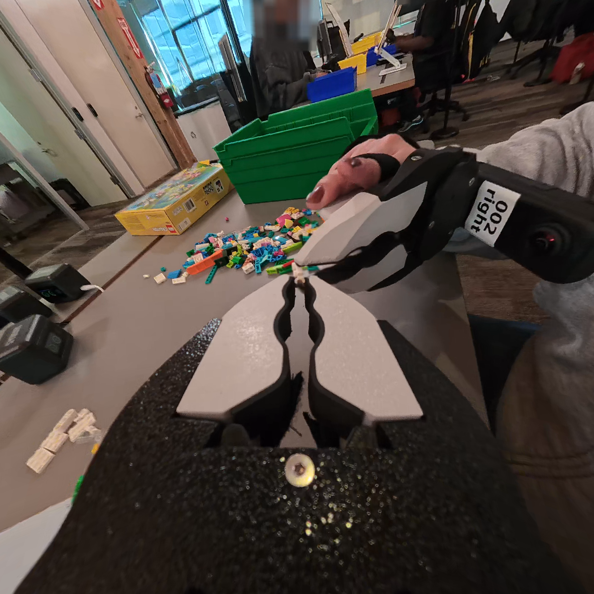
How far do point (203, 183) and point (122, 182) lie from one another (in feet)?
14.592

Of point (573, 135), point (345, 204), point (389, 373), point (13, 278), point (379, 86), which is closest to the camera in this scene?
point (389, 373)

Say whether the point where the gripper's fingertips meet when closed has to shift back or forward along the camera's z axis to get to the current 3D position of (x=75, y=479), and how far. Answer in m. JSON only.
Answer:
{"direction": "forward", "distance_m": 0.083}

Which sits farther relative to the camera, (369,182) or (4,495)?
(4,495)

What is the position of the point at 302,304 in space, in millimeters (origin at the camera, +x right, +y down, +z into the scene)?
(7, 9, 308)

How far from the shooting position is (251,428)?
70 millimetres

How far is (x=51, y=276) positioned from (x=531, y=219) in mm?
643

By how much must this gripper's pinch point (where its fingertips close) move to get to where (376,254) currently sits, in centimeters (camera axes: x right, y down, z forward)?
(5.4, -2.0, 2.6)

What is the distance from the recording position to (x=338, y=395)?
6.8 cm

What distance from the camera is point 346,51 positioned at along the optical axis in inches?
100.73

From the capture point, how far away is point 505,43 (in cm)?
430.6

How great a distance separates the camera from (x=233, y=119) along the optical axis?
4427 millimetres

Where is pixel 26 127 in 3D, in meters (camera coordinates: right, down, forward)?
(-3.824, -2.398, 3.522)

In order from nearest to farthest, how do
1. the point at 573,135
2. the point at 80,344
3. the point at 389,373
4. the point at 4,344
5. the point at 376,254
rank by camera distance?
the point at 389,373 < the point at 376,254 < the point at 573,135 < the point at 4,344 < the point at 80,344

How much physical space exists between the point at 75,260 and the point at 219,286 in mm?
3281

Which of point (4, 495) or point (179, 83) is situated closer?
point (4, 495)

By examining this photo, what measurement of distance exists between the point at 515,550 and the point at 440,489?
0.038 feet

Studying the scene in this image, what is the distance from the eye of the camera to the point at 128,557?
0.039 metres

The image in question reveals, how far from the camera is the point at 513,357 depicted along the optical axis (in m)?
0.311

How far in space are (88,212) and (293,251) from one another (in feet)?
17.348

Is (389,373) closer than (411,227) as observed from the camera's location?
Yes

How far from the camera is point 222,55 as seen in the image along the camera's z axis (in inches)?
58.26

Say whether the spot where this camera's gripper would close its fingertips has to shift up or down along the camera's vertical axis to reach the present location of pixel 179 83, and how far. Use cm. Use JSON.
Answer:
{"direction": "up", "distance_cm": 410.5}

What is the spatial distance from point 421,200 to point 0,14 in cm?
509.0

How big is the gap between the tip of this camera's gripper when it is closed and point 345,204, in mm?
51

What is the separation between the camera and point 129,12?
4.220 meters

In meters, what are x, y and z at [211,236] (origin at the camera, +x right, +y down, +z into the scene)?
(-0.167, -0.118, 0.487)
